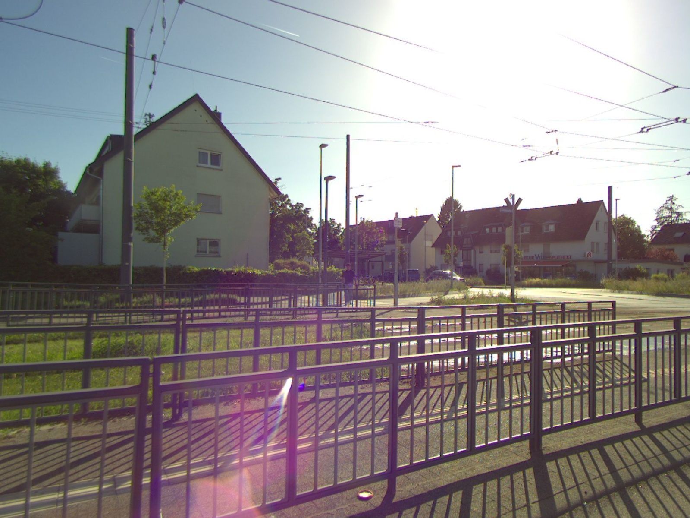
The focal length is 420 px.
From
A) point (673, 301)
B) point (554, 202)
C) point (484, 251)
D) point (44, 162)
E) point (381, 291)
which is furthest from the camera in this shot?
point (484, 251)

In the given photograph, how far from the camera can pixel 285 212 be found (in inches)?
1969

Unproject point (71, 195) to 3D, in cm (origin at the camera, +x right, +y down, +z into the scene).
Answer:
(-1984, -445, 3177)

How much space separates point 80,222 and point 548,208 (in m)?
57.3

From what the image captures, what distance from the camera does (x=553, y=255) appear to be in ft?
180

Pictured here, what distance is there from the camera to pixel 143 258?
25.7 metres

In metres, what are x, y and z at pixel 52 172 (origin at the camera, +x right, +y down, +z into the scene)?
(-23.46, -6.71, 35.18)

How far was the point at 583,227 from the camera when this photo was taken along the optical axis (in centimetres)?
5327

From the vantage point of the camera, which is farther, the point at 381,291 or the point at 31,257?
the point at 381,291

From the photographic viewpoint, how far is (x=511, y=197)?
749 inches

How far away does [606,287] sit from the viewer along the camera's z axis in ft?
87.4

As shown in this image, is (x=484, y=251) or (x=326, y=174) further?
(x=484, y=251)

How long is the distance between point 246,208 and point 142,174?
6.59m

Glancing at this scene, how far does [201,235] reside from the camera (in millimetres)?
27798

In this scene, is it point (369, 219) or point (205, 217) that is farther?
point (369, 219)

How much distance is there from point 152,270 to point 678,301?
80.1 feet

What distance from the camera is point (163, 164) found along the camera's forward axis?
2642 centimetres

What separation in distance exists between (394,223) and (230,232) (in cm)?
1588

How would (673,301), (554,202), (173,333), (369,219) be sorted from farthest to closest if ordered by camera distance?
(369,219) → (554,202) → (673,301) → (173,333)

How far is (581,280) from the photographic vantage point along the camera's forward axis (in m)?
42.4

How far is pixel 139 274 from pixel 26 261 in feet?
14.3

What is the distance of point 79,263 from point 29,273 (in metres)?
5.30

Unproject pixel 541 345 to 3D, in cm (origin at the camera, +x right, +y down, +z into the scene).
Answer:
(302, 128, 638)
